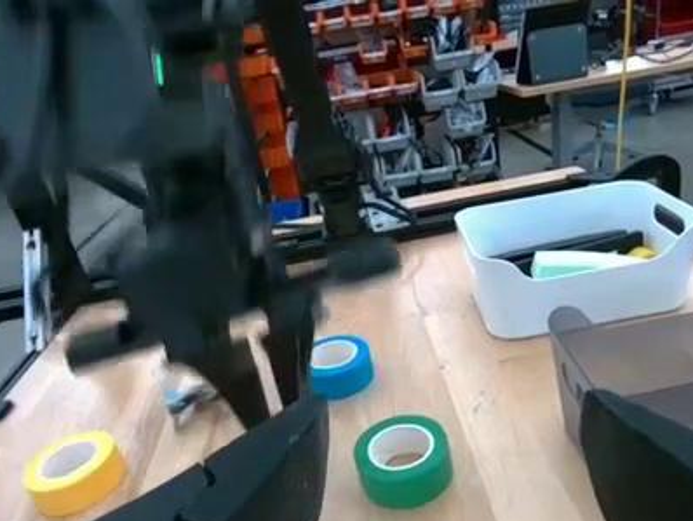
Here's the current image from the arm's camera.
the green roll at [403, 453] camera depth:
36 cm
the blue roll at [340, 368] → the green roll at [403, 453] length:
11 cm
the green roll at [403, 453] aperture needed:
6 cm
